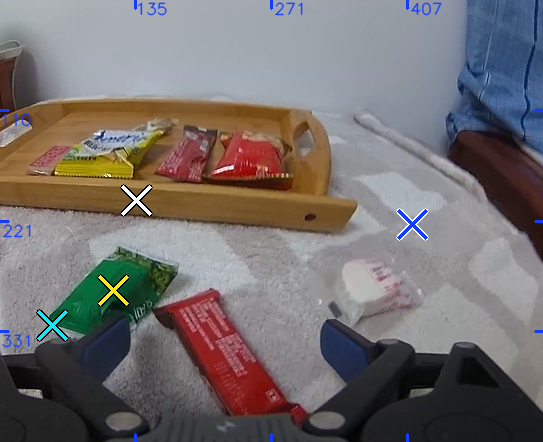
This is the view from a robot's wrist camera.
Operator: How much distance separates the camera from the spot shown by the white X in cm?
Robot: 23.3 centimeters
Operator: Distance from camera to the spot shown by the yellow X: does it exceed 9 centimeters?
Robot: yes
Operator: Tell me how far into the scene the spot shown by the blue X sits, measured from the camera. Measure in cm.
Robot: 28.9 centimeters
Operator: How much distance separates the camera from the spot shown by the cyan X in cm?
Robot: 15.6 centimeters
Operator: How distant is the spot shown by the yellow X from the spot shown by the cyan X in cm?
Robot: 4.4 centimeters
